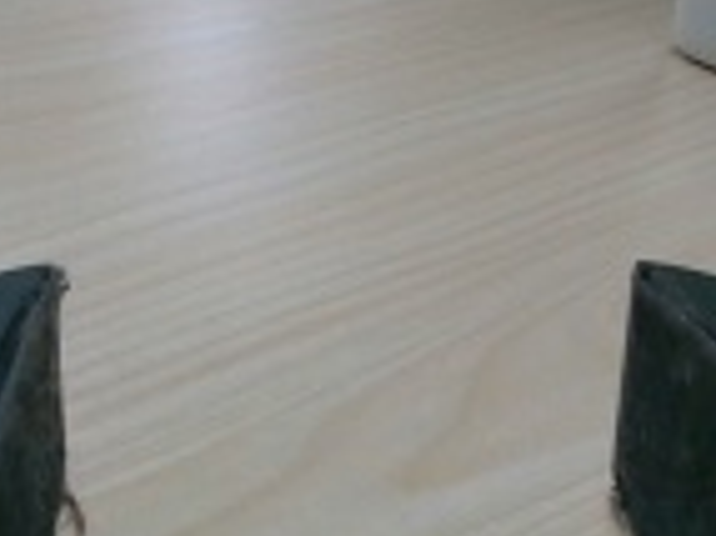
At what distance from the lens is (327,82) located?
0.36m

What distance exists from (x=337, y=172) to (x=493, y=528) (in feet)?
0.46

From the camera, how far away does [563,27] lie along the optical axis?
0.42m

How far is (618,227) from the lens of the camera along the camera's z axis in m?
0.28

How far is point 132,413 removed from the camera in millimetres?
206

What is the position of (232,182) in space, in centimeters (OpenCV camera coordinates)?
(-3.5, -2.3, 29.5)

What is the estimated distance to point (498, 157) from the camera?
1.041 feet

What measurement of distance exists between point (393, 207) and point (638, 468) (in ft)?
0.62

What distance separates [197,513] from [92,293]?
0.250ft

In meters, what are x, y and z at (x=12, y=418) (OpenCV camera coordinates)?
(-0.026, 0.011, 0.080)

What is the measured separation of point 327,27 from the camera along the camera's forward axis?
41.8 centimetres

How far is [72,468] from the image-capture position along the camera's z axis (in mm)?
192

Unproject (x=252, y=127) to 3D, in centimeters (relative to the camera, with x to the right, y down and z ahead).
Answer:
(-3.3, -4.3, 32.8)

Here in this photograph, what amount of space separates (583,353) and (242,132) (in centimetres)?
13.6

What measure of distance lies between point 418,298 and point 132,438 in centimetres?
7.7

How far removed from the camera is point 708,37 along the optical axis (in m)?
0.38

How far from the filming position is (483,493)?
19.3 centimetres

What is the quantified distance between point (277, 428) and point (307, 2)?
27.6 centimetres
